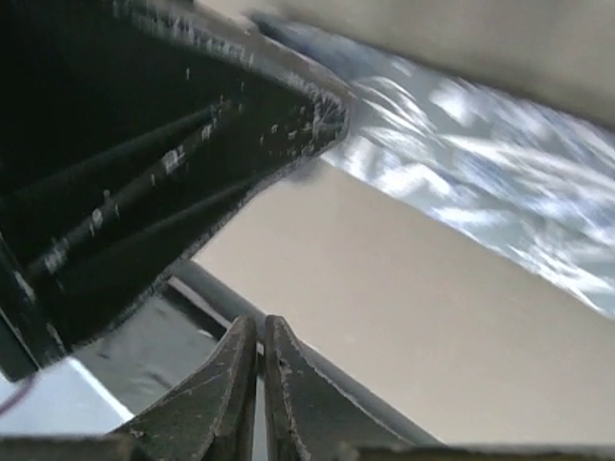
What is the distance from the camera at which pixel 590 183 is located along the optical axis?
0.582 ft

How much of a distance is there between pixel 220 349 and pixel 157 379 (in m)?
0.28

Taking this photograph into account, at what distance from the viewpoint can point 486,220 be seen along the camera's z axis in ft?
0.66

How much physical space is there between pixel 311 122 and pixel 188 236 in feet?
0.11

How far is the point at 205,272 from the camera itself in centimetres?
32.0

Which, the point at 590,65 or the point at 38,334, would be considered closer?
the point at 38,334

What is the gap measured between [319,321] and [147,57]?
0.20 metres

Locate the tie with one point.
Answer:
(538, 193)

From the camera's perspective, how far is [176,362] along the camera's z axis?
1.169 ft

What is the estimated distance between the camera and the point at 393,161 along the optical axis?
21.7 cm

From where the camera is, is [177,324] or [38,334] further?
[177,324]

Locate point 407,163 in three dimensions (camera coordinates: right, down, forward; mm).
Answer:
(36, -24, 213)

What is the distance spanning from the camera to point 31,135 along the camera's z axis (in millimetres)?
87

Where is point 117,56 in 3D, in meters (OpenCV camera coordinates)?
(-0.029, -0.027, 0.088)

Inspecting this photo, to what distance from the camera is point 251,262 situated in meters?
0.29

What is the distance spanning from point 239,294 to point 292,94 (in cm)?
20.9

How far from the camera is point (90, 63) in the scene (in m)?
0.09

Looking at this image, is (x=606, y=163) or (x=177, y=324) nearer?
(x=606, y=163)
